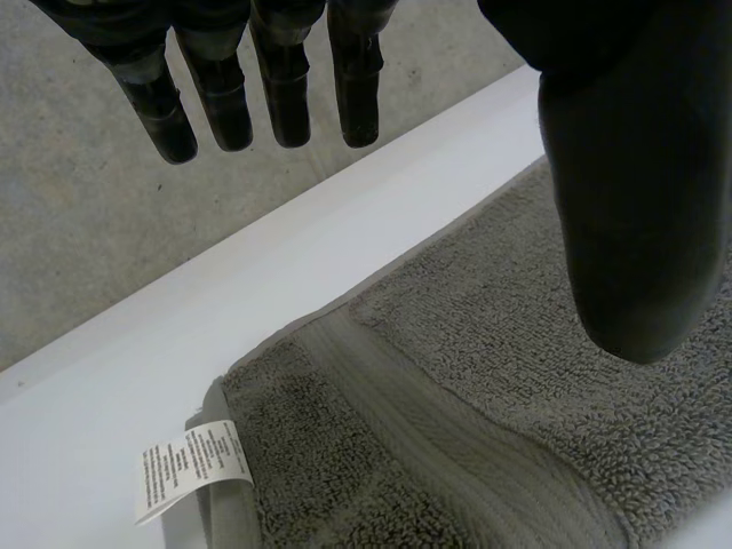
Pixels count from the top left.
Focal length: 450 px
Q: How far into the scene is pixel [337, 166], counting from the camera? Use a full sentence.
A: The distance from the camera to pixel [337, 166] is 0.687 m.
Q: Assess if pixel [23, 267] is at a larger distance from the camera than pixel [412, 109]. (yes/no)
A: No
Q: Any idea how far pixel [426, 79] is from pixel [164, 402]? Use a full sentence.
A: Pixel [426, 79] and pixel [164, 402] are 0.628 m apart.
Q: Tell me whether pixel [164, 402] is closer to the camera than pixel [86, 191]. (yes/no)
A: Yes
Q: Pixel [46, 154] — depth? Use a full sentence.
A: Pixel [46, 154] appears at a camera distance of 0.509 m.
